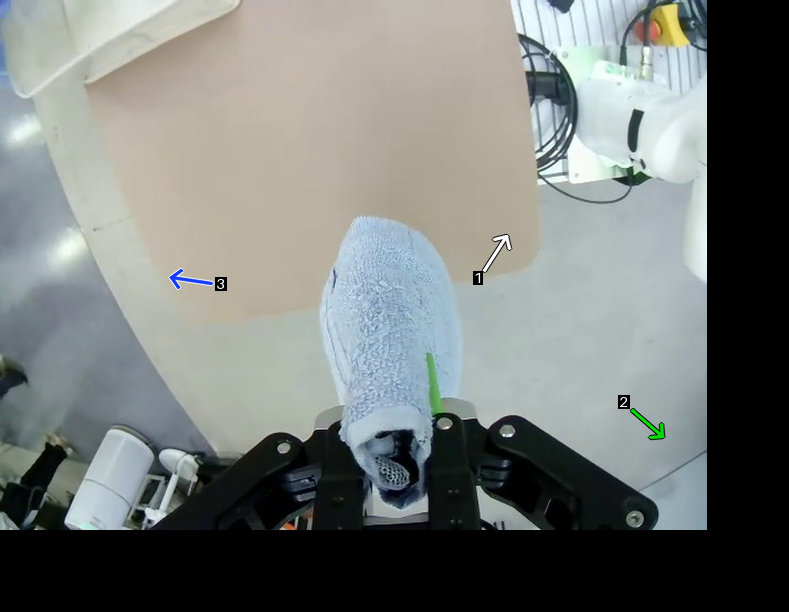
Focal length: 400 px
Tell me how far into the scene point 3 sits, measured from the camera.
about 0.62 meters

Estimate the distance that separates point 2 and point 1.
about 2.96 meters

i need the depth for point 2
about 2.17 meters

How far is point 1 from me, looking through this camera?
about 0.54 meters

